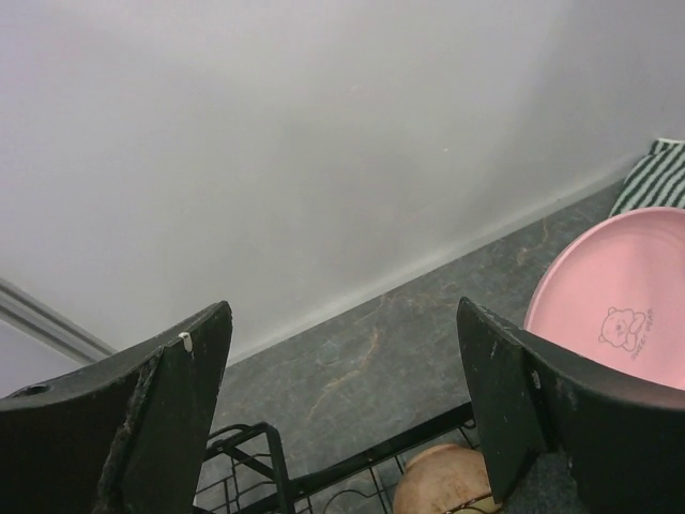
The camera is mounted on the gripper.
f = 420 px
Q: Going 2.2 in along the direction the fingers point: short of the dish rack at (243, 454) still? Yes or no?
A: no
Q: The dish rack, relative to the gripper: left side or right side? Tell me briefly.
A: Left, I think.
